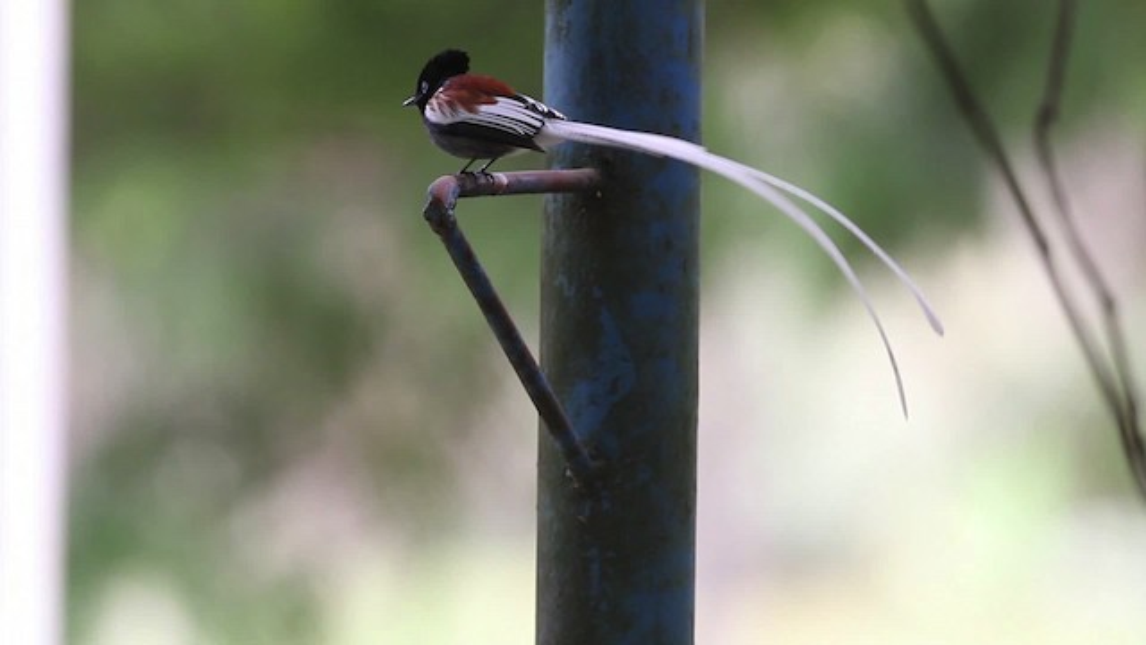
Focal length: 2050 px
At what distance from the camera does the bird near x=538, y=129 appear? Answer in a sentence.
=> The picture puts the bird near x=538, y=129 at a depth of 1.19 m.
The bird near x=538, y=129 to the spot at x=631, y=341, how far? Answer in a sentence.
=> The spot at x=631, y=341 lies at a distance from the bird near x=538, y=129 of about 0.14 m.
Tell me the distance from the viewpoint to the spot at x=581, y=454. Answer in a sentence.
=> The camera depth at the spot at x=581, y=454 is 1.23 m.
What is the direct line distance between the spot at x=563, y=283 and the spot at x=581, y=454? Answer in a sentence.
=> The spot at x=563, y=283 and the spot at x=581, y=454 are 0.11 m apart.
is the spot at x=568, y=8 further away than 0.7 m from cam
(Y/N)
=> Y
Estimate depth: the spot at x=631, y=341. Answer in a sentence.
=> The spot at x=631, y=341 has a depth from the camera of 1.24 m.
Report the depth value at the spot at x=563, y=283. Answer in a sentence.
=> Measured from the camera, the spot at x=563, y=283 is 1.25 m away.
